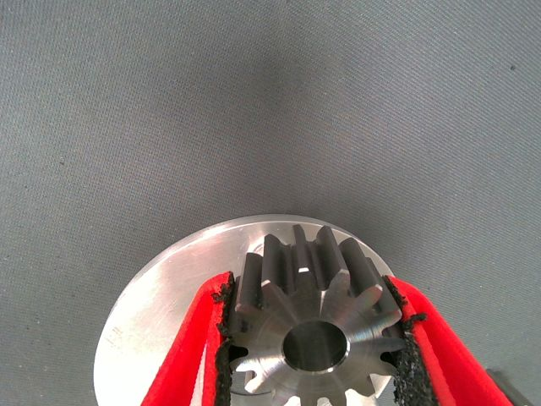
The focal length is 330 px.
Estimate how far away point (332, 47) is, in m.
0.107
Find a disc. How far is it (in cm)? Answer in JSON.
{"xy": [165, 296], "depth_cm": 11.7}
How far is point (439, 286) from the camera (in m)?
0.152
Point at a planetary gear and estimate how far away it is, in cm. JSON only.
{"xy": [314, 326], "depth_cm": 7.7}
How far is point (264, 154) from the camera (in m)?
0.115
